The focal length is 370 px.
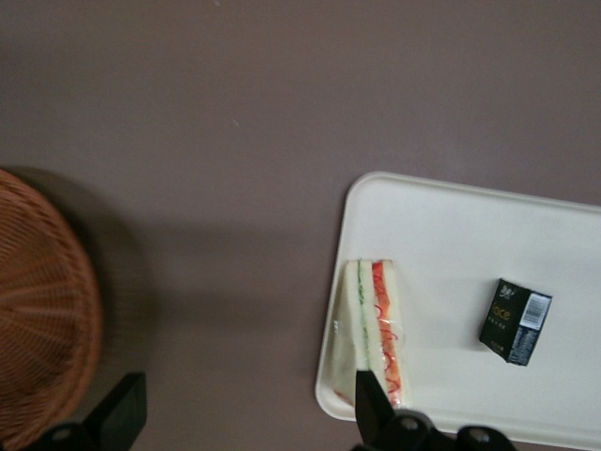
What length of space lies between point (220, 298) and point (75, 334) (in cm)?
15.0

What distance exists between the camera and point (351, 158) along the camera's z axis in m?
0.38

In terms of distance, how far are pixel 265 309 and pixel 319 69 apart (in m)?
0.26

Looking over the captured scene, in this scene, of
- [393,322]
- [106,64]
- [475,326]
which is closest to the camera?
[393,322]

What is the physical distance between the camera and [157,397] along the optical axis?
1.283 ft

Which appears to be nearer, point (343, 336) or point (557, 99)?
point (343, 336)

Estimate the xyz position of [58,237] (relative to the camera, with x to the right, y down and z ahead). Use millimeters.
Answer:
(-217, 6, 322)

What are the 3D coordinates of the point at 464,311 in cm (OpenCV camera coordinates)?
(17.5, 8.8, 39.3)

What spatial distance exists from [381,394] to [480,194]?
0.32 metres

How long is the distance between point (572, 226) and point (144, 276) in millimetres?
459

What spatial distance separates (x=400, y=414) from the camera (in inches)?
4.36

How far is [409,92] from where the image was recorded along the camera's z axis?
14.74 inches

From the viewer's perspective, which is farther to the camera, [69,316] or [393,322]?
[69,316]

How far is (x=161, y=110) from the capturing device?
1.208 ft

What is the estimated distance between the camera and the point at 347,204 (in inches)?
14.77

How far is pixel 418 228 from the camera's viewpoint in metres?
0.38

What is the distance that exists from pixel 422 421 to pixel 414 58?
1.189 feet

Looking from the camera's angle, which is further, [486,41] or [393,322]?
[486,41]

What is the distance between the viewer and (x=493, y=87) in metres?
0.38

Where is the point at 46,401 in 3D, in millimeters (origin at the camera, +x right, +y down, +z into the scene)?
(-249, 166, 352)

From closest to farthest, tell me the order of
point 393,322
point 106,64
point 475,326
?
1. point 393,322
2. point 106,64
3. point 475,326

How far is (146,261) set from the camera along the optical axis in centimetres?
37.9

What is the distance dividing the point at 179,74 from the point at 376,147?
0.21 metres
